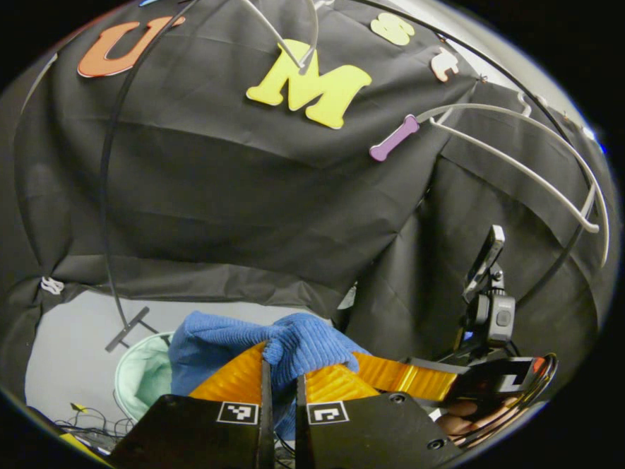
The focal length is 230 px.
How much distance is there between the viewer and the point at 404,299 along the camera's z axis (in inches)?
32.68

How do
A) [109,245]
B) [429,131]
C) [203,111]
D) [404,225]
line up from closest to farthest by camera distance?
1. [203,111]
2. [109,245]
3. [429,131]
4. [404,225]

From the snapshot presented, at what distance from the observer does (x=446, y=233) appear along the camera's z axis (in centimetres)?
73.9

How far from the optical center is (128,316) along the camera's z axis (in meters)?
0.64

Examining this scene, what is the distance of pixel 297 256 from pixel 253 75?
2.398 ft

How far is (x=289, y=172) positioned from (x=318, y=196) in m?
0.14

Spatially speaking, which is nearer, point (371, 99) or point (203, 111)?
point (203, 111)

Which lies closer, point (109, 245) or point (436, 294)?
point (109, 245)

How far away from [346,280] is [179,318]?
0.79 m

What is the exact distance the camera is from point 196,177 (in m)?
0.52

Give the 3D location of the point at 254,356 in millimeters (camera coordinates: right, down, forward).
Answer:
(-31, 80, 109)

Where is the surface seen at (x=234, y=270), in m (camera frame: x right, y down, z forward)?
(-0.315, 0.163, 0.861)

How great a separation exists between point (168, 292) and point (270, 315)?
0.50 meters

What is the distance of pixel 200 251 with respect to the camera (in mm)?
713

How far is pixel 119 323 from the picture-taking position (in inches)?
23.00

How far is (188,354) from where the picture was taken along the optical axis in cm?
14.1

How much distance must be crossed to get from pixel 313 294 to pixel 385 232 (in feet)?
1.68

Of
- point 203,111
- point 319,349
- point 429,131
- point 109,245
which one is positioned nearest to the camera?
point 319,349

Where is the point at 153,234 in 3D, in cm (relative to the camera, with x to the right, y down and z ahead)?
(-49.4, -0.8, 58.2)

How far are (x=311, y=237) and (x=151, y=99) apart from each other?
72.7cm

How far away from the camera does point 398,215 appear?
87.8 centimetres

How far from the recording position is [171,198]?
52.9 centimetres

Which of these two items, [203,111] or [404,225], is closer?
[203,111]
